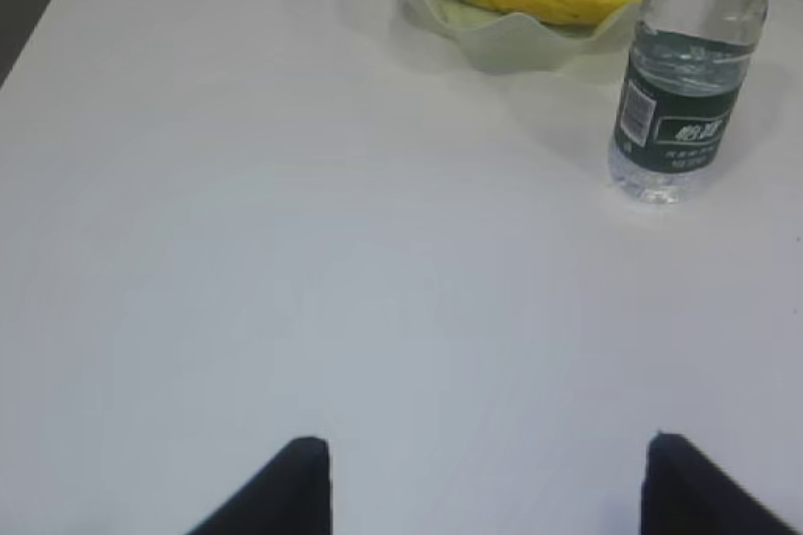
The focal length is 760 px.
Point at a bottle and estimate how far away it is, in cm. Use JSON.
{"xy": [685, 73], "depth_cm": 37.4}
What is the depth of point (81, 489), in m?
0.346
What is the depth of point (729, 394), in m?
0.380
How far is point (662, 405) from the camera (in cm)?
37.6
